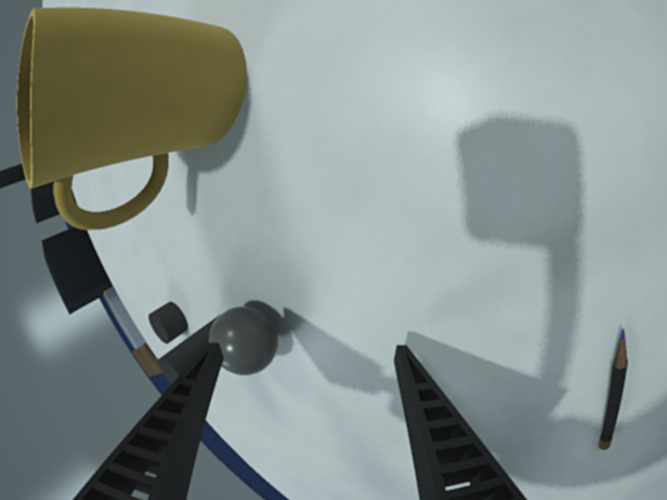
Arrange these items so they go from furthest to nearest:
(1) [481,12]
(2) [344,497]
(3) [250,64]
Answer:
(2) [344,497]
(3) [250,64]
(1) [481,12]

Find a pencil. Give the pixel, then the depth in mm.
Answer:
(614, 394), 84 mm

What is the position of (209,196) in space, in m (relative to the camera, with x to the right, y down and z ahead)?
(-0.076, -0.033, 0.167)

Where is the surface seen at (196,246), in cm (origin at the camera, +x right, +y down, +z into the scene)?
(-9.6, -0.3, 19.1)

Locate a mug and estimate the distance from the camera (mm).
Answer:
(120, 97), 75 mm

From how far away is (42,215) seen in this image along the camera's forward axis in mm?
1504

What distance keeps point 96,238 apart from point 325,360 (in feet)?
1.16

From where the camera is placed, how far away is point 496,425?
0.434ft

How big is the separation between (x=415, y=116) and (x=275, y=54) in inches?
2.86

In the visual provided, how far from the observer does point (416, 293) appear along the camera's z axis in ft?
0.42

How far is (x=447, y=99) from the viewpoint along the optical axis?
9.3 cm

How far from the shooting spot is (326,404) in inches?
7.49

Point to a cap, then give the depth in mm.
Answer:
[168, 321], 223 mm

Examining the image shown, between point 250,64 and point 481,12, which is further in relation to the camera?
point 250,64

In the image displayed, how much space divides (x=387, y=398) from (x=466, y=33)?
0.19 metres

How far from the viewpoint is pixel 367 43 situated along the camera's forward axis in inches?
3.80

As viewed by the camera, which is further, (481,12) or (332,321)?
(332,321)

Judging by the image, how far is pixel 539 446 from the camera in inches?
4.83

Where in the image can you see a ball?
(245, 340)

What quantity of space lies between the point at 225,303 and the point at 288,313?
5.8 cm

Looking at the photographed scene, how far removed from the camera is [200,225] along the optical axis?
18.0 cm
